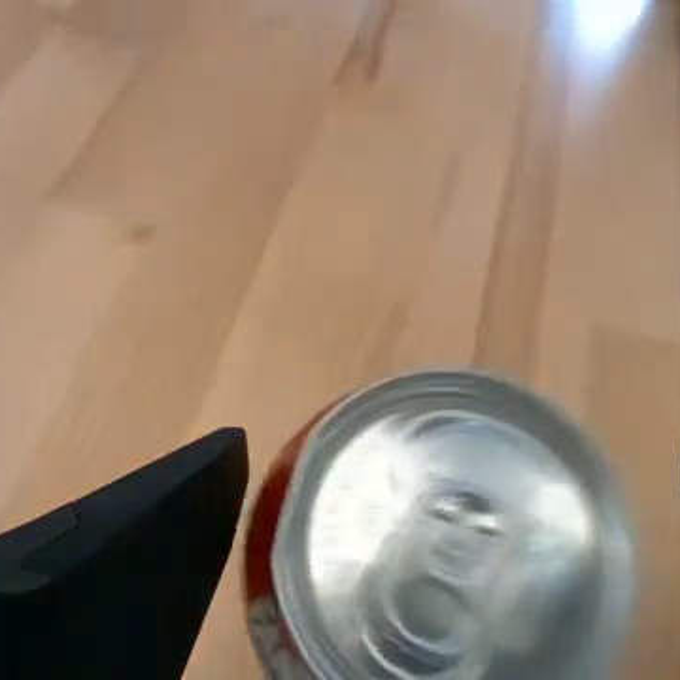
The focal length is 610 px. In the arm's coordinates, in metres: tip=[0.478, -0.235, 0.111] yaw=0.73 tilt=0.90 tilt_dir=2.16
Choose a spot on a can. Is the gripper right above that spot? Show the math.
Can: at (439, 556)
Where the gripper would land: (460, 452)
Error right in the picture ≈ -0.007 m
Error up in the picture ≈ -0.022 m
Picture right, in the arm's axes = (cos(yaw), sin(yaw)) = (cos(0.73), sin(0.73)) = (0.745, 0.667)
Picture up, in the arm's axes = (-sin(yaw), cos(yaw)) = (-0.667, 0.745)
Move = error right × picture right + error up × picture up = -0.007 × (0.745, 0.667) + (-0.022) × (-0.667, 0.745) = (0.009, -0.021) m
Target = tip + move = (0.478, -0.235) + (0.009, -0.021) = (0.487, -0.256) m
Distance to move = √(0.009² + (-0.021)²) = 0.023 m
Lined up (within 0.02 m)? 0.023 ≥ 0.02, so no
